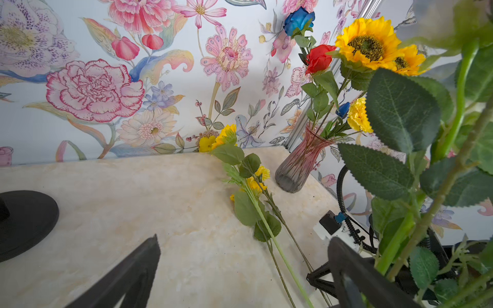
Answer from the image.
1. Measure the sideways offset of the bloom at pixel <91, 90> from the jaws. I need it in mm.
309 mm to the left
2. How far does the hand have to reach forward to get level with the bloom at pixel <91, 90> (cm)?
About 30.0 cm
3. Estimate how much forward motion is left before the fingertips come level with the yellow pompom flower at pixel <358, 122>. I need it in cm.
About 27.5 cm
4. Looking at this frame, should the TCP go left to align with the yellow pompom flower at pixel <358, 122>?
Nope
